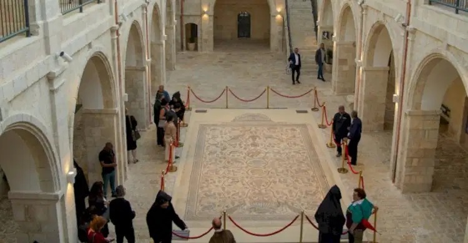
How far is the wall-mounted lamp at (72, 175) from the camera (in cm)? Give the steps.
Opposite edges: (74, 166), (70, 183)
True size ≈ 28.9 cm
Size in the image = √((74 − 70)² + (183 − 166)²) = 17 px
Focal length ≈ 580 px
Depth = focal length × true size ÷ size in the image = 580 × 28.9 ÷ 17 = 986.0 cm
